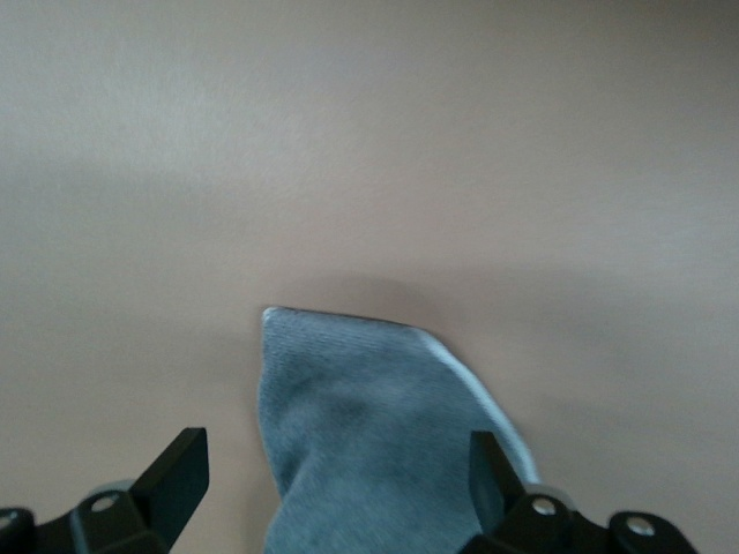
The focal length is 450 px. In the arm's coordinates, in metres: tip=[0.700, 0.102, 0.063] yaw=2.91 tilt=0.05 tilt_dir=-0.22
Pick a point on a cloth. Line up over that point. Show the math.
Cloth: at (371, 410)
Going straight down, the gripper lands at: (355, 384)
Gap right in the image ≈ 0.008 m
Gap up in the image ≈ -0.013 m
Image right, in the arm's axes = (cos(yaw), sin(yaw)) = (cos(2.91), sin(2.91)) = (-0.973, 0.230)
Image up, in the arm's axes = (-sin(yaw), cos(yaw)) = (-0.230, -0.973)
Move = gap right × image right + gap up × image up = 0.008 × (-0.973, 0.230) + (-0.013) × (-0.230, -0.973) = (-0.005, 0.014) m
New position = tip + move = (0.700, 0.102) + (-0.005, 0.014) = (0.695, 0.116) m
Length of the move = √((-0.005)² + 0.014²) = 0.015 m
Lined up before the move (within 0.02 m)? 0.015 < 0.02, so yes
